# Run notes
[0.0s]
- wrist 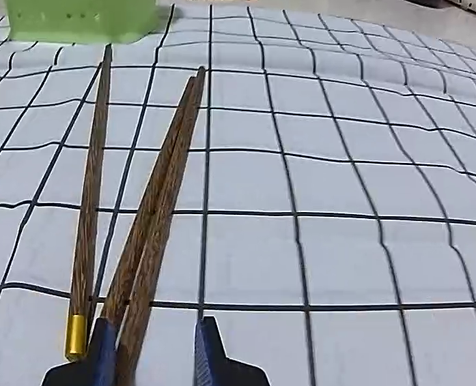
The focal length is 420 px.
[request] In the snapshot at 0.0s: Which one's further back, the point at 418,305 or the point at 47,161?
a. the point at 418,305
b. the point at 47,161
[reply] b
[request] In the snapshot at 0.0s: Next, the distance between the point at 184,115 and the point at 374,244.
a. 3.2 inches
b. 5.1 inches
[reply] b
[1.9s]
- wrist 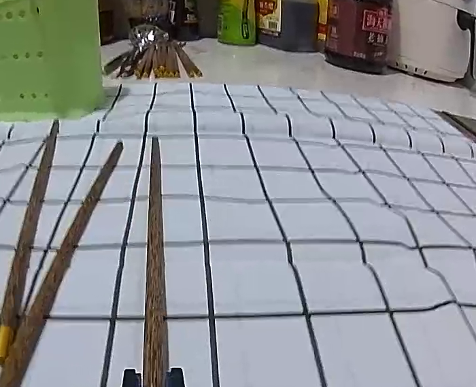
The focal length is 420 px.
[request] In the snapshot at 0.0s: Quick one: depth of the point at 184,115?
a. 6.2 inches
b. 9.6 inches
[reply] b
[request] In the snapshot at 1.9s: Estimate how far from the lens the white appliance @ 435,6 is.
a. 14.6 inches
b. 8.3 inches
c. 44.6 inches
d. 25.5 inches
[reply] d
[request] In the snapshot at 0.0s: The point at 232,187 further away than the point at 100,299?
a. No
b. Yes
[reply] b
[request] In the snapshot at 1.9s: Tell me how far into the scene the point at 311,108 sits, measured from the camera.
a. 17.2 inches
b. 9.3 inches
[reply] a
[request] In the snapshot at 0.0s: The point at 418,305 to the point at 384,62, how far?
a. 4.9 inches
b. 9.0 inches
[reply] b
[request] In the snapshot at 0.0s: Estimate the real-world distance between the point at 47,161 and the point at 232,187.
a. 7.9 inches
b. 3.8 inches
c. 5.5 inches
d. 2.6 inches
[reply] b
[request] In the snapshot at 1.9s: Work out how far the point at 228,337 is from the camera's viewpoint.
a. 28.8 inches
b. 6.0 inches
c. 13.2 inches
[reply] b
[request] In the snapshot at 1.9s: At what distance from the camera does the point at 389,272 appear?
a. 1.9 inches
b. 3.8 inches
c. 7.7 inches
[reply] c
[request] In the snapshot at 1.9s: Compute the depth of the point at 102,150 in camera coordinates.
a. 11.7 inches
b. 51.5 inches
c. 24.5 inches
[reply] a
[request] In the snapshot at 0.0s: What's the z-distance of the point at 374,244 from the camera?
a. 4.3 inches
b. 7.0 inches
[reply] b
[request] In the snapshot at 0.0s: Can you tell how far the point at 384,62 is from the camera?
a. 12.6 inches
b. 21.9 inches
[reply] a
